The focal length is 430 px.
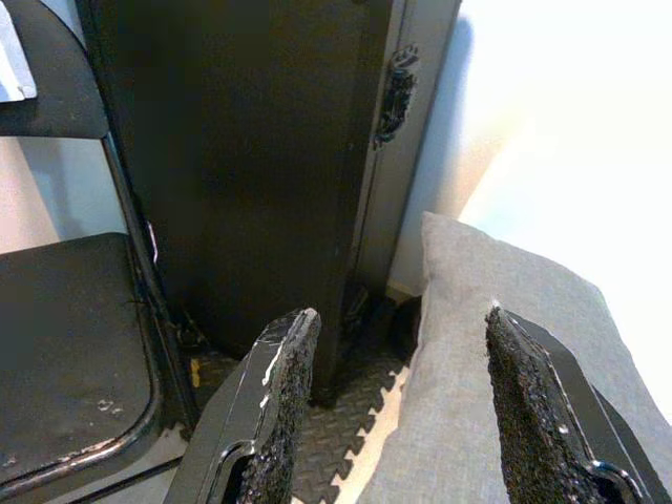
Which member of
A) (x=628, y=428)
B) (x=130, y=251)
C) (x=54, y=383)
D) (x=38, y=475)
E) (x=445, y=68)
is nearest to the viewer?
(x=628, y=428)

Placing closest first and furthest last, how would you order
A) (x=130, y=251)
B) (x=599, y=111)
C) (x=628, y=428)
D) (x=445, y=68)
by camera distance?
(x=628, y=428)
(x=599, y=111)
(x=130, y=251)
(x=445, y=68)

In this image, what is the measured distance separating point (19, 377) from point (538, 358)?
0.555 m

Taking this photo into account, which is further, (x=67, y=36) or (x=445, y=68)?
(x=445, y=68)

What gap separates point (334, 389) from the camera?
2.861 ft

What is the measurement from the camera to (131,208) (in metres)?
0.543

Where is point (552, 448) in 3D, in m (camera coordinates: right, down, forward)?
(0.035, 0.032, 0.071)

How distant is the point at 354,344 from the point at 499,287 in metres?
0.478

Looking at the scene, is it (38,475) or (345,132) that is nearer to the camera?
(38,475)

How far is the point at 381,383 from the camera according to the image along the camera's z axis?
35.25 inches

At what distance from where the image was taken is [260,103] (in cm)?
53.4

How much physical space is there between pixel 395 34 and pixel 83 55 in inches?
14.16

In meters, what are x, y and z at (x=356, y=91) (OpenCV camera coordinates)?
(0.019, -0.176, 0.471)

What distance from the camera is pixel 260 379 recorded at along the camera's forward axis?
3.21 inches

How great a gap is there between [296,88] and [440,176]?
0.465 meters

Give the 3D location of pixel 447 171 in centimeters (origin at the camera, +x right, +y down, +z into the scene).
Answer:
(21.9, -16.6, 87.6)

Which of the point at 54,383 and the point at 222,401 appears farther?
the point at 54,383

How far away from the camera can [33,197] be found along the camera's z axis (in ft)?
2.297

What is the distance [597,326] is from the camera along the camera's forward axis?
0.460 meters

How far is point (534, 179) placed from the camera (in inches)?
23.08

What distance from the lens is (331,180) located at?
0.557 meters

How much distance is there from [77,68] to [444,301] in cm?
49.7

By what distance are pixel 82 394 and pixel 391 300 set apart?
709 millimetres
